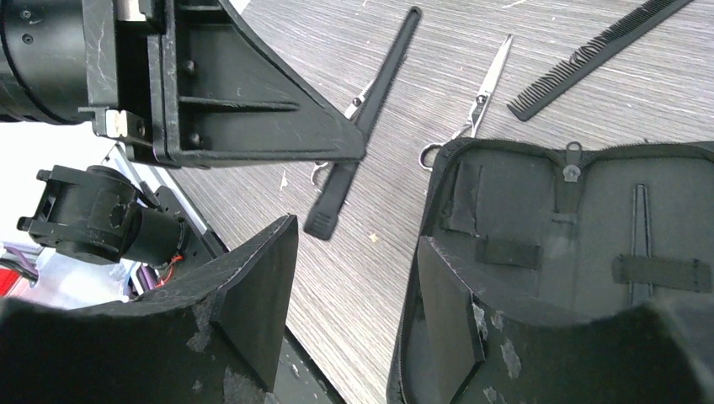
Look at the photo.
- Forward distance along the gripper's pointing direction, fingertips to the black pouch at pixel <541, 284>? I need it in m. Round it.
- 0.03 meters
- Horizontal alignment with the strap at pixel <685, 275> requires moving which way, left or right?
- right
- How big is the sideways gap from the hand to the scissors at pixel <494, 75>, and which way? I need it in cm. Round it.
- right by 12 centimeters
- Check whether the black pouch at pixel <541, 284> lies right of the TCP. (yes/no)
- yes
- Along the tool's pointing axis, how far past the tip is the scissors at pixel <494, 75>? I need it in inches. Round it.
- 8 inches
